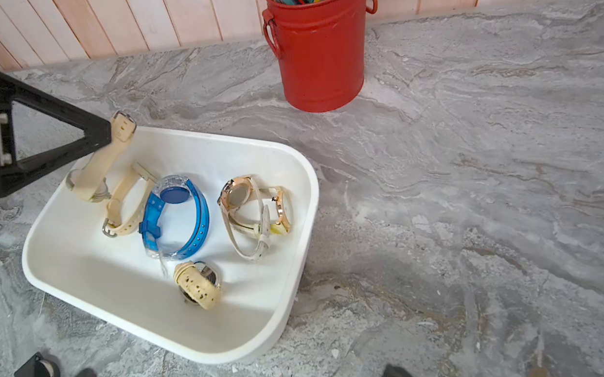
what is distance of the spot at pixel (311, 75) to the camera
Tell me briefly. In camera coordinates, the spot at pixel (311, 75) has a depth of 34.5 cm.
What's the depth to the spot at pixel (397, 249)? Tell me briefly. From where the picture was taken, the spot at pixel (397, 249) is about 28.4 cm away.
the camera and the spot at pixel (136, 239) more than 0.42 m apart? no
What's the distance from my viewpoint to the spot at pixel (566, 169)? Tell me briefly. The spot at pixel (566, 169) is at a depth of 30.7 cm.
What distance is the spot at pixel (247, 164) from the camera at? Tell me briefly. Along the camera's viewing axis, the spot at pixel (247, 164) is 30.2 cm out.
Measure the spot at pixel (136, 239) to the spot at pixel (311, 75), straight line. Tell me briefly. distance from the spot at pixel (136, 239) to the spot at pixel (311, 75) is roughly 24.3 cm
